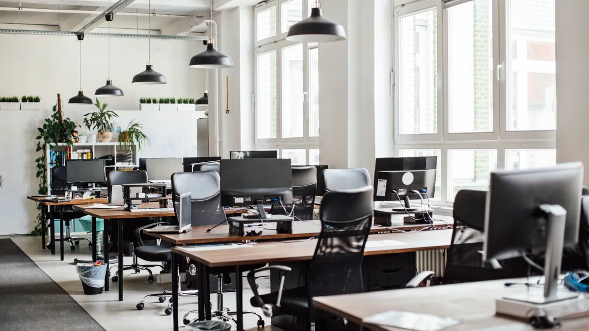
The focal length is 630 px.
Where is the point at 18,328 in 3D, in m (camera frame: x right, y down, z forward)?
(-2.21, 1.31, 5.05)

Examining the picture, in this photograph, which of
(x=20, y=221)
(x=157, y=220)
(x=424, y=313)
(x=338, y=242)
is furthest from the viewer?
(x=20, y=221)

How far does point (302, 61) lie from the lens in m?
8.86

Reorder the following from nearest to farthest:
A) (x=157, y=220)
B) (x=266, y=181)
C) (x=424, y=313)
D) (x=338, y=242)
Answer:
(x=424, y=313), (x=338, y=242), (x=266, y=181), (x=157, y=220)

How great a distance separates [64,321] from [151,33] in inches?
350

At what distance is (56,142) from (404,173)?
287 inches

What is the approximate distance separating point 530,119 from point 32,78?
9.66 m

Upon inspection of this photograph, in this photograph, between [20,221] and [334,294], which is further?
[20,221]

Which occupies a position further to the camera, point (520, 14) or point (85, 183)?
point (85, 183)

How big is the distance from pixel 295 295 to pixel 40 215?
8263mm

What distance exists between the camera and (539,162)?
5.49 meters

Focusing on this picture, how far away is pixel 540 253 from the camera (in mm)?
2430

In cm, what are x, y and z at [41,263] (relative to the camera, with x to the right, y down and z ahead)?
(-328, 127, 818)

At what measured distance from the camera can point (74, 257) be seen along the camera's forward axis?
8.66 meters

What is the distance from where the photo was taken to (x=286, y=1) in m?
9.13

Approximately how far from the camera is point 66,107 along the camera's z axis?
1181 cm

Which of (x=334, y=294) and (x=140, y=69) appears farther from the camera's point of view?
(x=140, y=69)

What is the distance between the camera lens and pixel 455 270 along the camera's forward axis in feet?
12.1

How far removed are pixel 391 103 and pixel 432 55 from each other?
0.75 meters

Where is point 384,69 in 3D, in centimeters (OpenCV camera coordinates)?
(102, -109, 715)

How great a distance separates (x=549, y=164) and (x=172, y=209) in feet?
12.2

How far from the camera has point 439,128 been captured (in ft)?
21.6

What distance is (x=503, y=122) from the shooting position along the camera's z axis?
5.79m
